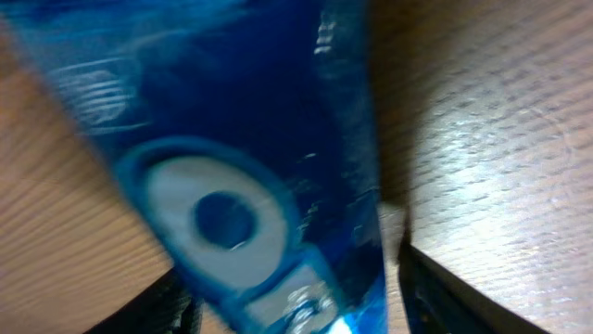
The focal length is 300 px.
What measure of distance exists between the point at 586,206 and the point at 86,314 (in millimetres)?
208

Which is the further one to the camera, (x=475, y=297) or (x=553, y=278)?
(x=553, y=278)

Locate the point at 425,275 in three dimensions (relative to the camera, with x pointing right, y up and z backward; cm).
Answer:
(3.4, -2.8, -7.7)

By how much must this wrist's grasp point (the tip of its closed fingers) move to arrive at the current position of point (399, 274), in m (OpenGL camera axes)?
(0.034, 0.000, -0.002)

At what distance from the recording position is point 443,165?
0.256ft

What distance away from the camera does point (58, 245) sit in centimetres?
11.8

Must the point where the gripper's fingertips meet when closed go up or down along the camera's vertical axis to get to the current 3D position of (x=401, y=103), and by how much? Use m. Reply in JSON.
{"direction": "up", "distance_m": 0.049}

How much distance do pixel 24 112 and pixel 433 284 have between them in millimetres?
117

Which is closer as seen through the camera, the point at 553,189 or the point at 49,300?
the point at 553,189

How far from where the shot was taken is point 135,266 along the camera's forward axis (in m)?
0.121

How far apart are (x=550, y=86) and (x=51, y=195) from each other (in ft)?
0.474

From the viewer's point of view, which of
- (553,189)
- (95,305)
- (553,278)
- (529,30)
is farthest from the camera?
(95,305)

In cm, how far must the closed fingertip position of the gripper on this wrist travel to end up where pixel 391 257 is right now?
3.4

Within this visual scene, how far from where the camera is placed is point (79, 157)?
0.294 ft

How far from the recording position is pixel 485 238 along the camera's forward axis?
3.61 inches

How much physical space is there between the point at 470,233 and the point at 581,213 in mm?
28

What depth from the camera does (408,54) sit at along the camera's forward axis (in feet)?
0.207

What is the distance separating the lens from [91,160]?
90 mm

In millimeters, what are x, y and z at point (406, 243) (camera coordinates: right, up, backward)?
(36, -25, -96)

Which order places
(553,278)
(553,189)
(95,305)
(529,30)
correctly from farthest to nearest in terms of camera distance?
1. (95,305)
2. (553,278)
3. (553,189)
4. (529,30)

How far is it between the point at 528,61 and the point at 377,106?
3.1 cm

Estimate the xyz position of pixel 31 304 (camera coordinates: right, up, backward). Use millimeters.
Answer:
(-133, -70, -151)

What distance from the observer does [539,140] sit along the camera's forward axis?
71 millimetres

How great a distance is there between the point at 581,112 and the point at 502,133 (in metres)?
0.015

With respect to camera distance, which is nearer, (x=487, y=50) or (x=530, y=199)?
(x=487, y=50)

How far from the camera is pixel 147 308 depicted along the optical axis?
63 mm

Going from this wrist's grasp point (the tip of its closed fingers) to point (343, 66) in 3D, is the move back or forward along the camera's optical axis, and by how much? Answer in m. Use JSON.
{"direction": "back", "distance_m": 0.030}
